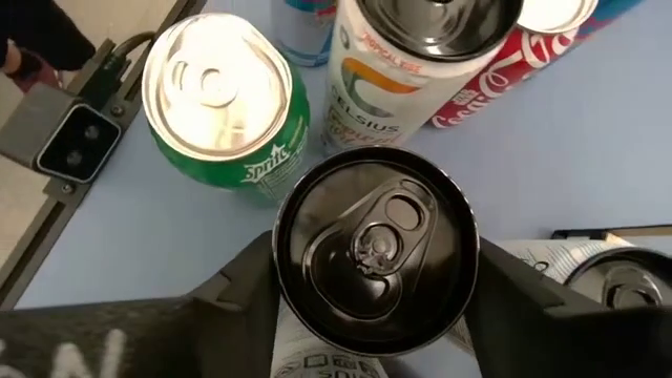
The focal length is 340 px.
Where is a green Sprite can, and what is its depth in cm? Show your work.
Location: (226, 99)
Edges: (142, 77), (308, 124)
Size in pixels = sqrt((308 - 142)**2 + (124 - 77)**2) = 173 px
Physical size ~ 6.2 cm
Depth = focal length * physical size / size in pixels = 340 * 6.2 / 173 = 12.2 cm
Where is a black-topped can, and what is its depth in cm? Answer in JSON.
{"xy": [376, 250], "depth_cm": 9.0}
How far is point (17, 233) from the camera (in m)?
0.217
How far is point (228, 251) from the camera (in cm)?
23.0
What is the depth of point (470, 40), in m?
0.104
